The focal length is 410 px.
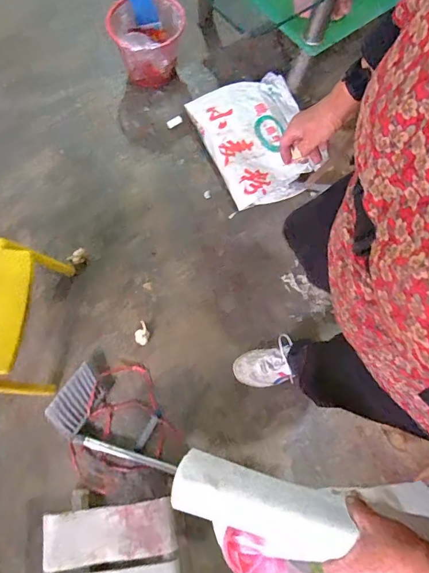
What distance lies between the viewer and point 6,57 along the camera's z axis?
1353 millimetres

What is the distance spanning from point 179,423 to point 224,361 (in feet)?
0.63

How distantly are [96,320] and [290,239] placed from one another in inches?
24.79

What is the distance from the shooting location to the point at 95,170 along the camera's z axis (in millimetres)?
1292

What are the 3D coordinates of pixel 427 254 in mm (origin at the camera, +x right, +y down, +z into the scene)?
(112, -19, 223)

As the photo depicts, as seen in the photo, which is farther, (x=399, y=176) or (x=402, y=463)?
(x=402, y=463)

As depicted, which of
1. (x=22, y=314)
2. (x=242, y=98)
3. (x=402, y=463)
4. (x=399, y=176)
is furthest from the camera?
(x=242, y=98)

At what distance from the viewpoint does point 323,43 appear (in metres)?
1.11

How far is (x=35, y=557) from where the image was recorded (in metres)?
0.98

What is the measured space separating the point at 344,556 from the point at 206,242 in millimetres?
859

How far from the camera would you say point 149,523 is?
0.82 m

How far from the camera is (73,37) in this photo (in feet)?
4.86

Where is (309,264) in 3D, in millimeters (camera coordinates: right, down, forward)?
(181, -52, 802)

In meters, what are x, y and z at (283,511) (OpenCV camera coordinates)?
(0.074, 0.242, 0.511)

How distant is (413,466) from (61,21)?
1876 mm

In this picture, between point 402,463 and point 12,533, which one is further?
point 402,463

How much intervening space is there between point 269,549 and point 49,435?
0.71m

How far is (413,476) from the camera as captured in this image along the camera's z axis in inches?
42.91

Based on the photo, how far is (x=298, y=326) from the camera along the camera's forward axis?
1177 millimetres

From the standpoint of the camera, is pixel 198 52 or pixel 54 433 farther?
pixel 198 52

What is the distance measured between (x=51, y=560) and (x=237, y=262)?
0.78 m

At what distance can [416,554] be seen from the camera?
0.43 meters

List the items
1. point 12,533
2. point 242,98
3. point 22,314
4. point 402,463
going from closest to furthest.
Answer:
point 22,314 → point 12,533 → point 402,463 → point 242,98
